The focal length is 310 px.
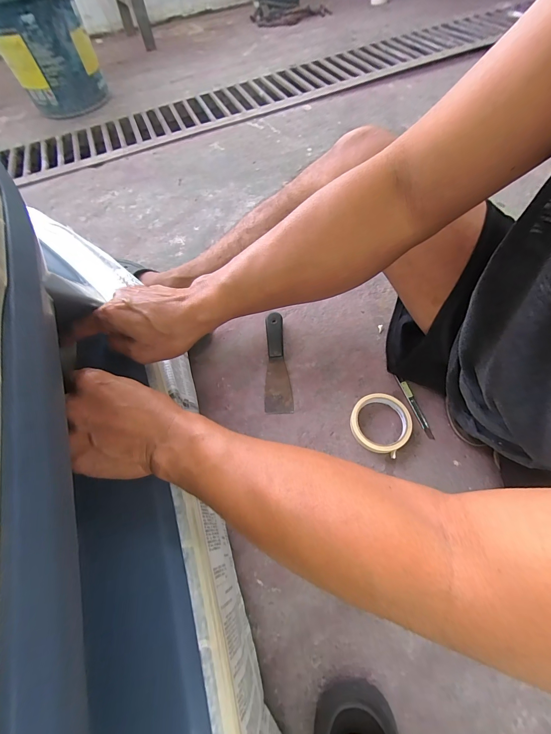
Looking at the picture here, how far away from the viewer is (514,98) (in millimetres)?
185

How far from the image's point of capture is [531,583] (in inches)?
4.88

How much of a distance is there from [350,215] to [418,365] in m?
0.311

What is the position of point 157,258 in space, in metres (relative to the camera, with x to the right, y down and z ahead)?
(-0.271, -0.250, 0.707)

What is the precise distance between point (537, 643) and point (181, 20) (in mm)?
2627

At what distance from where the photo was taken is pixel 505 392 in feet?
0.977

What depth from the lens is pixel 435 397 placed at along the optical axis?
1.712ft

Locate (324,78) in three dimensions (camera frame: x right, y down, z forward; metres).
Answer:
(0.184, -1.087, 1.155)

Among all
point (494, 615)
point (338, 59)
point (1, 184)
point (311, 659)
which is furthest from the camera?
point (338, 59)

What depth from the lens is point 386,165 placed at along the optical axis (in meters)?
0.250

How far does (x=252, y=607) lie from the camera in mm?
414

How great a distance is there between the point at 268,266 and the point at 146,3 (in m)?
2.147

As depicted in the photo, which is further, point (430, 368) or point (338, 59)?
point (338, 59)

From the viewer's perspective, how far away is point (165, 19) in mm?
1652

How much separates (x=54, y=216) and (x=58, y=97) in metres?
0.576

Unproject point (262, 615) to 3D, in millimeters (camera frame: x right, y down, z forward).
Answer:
(-18, 332, 410)

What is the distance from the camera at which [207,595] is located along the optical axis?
0.851ft

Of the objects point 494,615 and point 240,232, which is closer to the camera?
point 494,615

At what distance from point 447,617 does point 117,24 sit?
250.6 centimetres

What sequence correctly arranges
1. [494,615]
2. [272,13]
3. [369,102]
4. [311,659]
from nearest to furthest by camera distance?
[494,615], [311,659], [369,102], [272,13]

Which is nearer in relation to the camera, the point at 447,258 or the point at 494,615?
the point at 494,615

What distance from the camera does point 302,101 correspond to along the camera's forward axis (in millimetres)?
991

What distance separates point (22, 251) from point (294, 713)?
1.786ft
